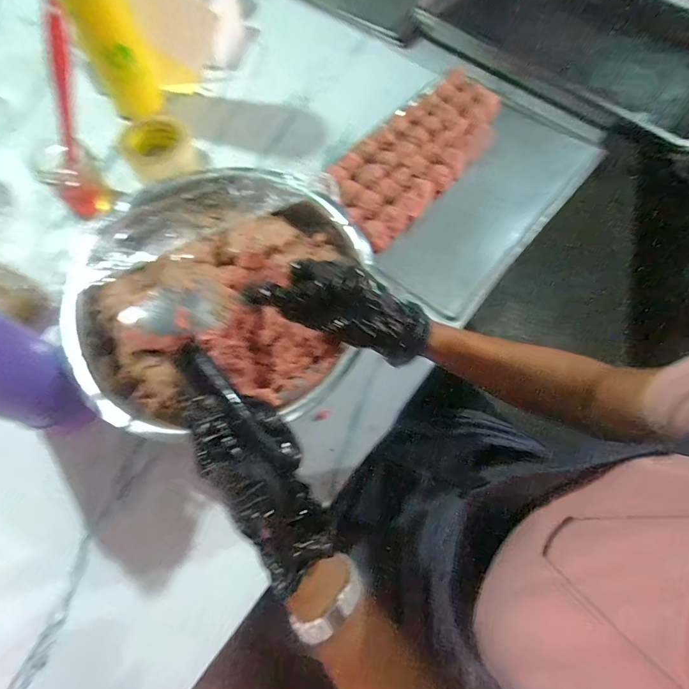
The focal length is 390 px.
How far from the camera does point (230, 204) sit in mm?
493

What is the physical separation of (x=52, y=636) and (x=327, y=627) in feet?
1.094

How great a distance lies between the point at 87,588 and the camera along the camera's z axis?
1.369ft

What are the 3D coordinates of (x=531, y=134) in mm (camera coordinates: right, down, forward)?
(346, -388, 725)

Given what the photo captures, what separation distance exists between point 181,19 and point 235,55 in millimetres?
99

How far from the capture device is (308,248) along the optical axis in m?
0.498

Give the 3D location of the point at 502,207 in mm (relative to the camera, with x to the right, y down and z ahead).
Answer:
(257, -224, 640)

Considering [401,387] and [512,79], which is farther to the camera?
[512,79]

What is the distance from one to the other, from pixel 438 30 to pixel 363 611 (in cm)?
95.6

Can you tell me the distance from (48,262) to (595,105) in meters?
0.916

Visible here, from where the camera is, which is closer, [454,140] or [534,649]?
[534,649]

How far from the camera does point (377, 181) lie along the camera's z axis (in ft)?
2.032

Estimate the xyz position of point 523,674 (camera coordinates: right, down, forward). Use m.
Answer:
(0.098, 0.181, 0.216)

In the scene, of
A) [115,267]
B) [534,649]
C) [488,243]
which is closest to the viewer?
[534,649]

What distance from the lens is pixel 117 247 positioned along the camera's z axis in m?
0.461

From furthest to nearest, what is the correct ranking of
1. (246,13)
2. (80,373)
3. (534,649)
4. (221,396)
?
(246,13)
(80,373)
(221,396)
(534,649)

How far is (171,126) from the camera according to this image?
621 mm

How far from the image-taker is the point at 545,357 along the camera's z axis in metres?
0.370

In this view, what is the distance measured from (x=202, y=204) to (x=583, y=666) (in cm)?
52.9

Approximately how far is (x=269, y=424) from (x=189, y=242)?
28.5 cm

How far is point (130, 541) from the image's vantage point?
43.5cm

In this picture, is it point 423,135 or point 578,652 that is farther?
point 423,135

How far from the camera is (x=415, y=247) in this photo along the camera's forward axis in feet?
1.959
